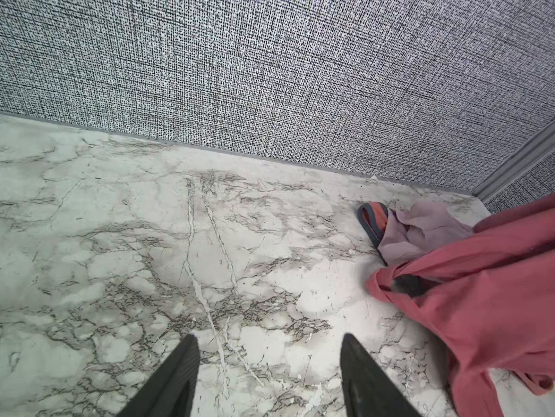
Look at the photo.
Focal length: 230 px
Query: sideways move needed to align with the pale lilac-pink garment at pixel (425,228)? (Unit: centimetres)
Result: That's 26.3 centimetres right.
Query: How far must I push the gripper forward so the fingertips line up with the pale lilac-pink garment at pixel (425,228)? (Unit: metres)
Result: It's 0.268 metres.
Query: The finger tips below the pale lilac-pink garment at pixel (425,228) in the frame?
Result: Yes.
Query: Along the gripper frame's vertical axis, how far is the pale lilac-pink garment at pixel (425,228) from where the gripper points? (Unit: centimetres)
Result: Go 10.3 centimetres down.
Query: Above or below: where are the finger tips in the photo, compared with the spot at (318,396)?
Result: In the photo, the finger tips are above the spot at (318,396).
